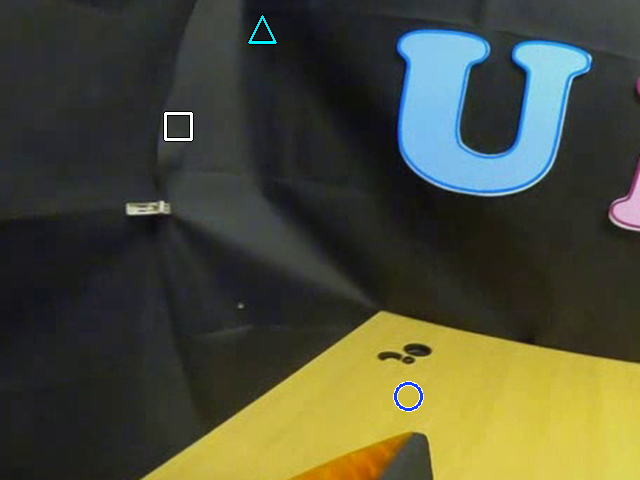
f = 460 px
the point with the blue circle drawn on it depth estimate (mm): 739
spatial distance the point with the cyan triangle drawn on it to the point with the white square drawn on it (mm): 284
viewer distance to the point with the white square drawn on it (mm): 953
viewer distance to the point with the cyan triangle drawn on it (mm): 904
